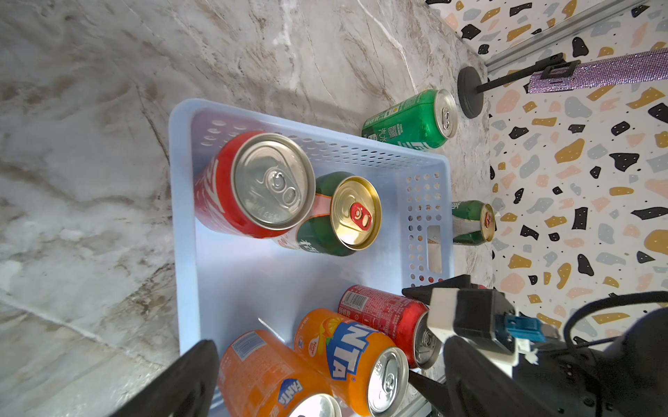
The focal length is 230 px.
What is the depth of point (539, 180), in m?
0.638
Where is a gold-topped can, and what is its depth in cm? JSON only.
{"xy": [470, 224], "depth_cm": 33.3}
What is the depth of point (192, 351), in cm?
8.4
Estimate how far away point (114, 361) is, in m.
0.179
